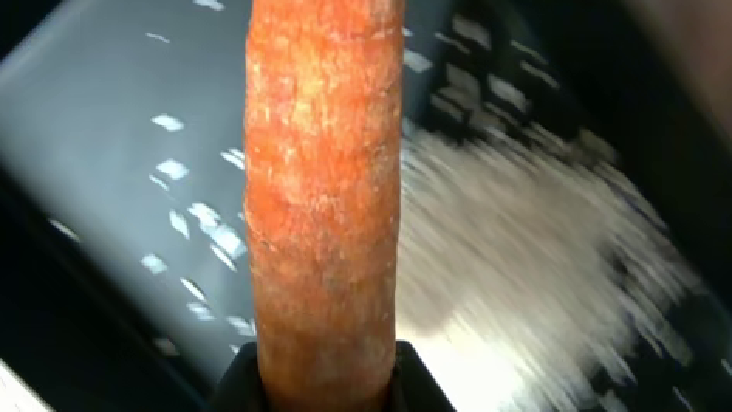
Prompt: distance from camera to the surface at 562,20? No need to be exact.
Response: approximately 16 centimetres

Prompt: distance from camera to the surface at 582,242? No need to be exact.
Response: approximately 17 centimetres

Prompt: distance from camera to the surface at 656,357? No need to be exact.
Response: approximately 18 centimetres

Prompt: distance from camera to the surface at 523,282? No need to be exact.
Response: approximately 18 centimetres

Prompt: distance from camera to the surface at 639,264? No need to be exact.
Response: approximately 18 centimetres

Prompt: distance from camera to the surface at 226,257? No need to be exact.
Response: approximately 17 centimetres

